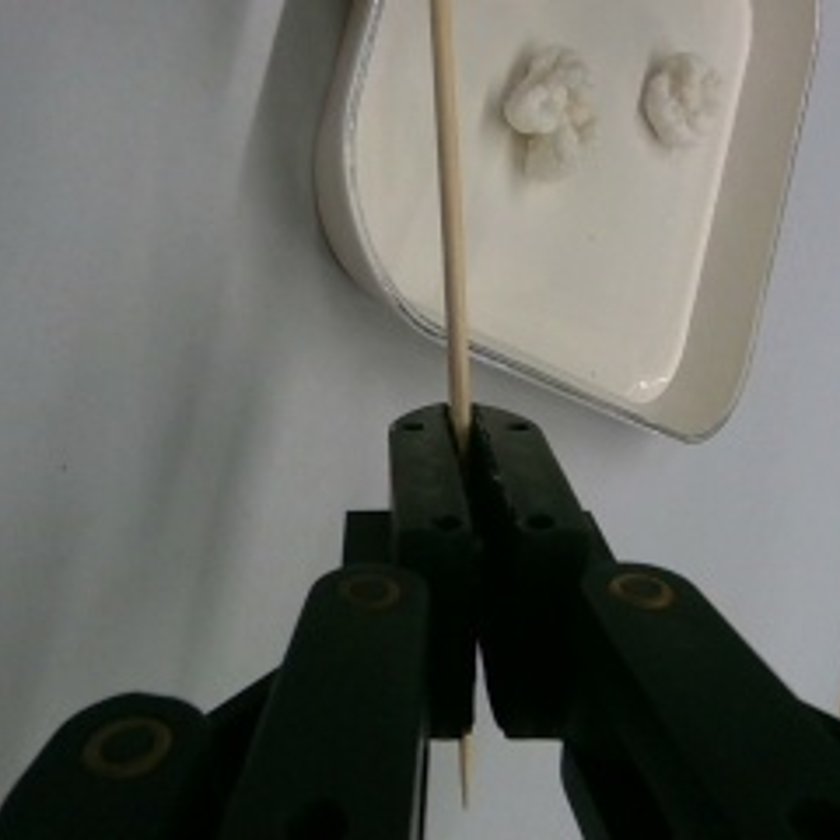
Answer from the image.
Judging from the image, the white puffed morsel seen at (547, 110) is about twenty-six millimetres long.
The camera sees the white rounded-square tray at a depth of one hundred ninety-four millimetres.
